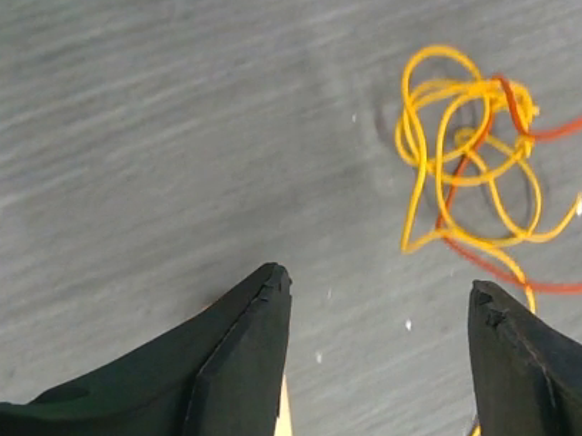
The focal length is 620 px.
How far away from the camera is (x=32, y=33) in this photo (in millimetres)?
190

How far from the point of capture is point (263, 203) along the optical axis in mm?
208

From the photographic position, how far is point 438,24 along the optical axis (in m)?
0.20

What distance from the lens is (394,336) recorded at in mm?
225

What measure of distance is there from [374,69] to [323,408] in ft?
0.40

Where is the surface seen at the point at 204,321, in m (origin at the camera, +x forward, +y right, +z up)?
(0.112, -0.015, -0.018)

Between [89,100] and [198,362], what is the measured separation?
0.414 ft

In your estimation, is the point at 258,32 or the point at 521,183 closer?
the point at 258,32

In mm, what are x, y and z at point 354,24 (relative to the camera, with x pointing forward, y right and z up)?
(200, 21, 63)

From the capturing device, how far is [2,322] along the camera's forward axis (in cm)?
20.5

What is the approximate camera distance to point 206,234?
0.21 m

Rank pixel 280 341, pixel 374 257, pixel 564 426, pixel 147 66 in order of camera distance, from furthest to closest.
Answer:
1. pixel 374 257
2. pixel 147 66
3. pixel 280 341
4. pixel 564 426

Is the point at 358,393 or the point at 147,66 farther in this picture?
the point at 358,393

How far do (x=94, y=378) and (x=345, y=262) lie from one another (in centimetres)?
13.5

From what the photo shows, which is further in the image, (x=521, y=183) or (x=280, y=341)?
(x=521, y=183)

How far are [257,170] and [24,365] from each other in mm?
95

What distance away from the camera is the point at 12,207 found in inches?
7.82

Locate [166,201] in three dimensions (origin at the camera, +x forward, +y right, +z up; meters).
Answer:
(0.204, -0.038, 0.005)

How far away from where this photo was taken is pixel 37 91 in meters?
0.19

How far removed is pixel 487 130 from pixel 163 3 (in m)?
0.11

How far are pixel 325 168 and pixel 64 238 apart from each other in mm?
84

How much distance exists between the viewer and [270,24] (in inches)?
7.77

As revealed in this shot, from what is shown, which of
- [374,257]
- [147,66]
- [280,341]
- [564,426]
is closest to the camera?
[564,426]
